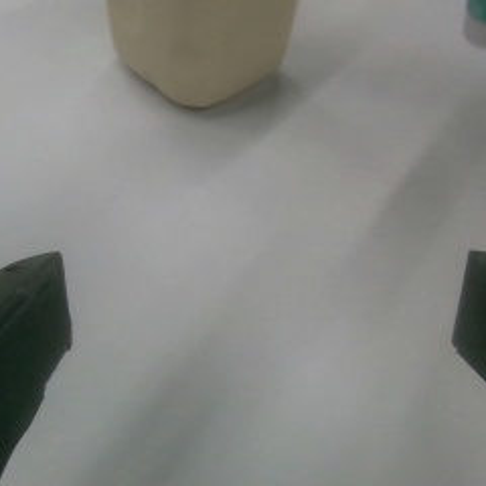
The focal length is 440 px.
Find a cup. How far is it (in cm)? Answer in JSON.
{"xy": [201, 47], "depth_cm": 20.2}
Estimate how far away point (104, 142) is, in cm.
22.1
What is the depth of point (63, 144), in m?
0.22
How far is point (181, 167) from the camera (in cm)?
21.6
